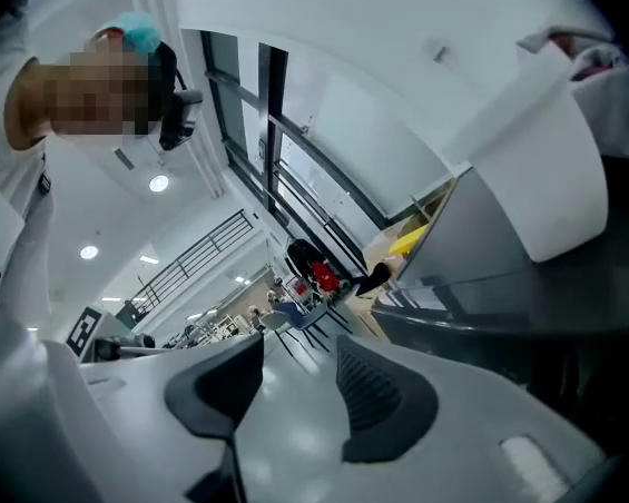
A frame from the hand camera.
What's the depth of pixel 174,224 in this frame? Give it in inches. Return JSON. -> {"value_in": 182.0}
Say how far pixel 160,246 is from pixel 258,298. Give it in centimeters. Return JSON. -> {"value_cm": 395.0}
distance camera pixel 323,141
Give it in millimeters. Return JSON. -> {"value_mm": 1559}
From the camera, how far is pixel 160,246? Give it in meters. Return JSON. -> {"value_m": 4.308}
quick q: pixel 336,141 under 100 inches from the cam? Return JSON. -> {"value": true}
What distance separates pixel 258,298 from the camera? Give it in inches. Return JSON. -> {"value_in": 231.5}
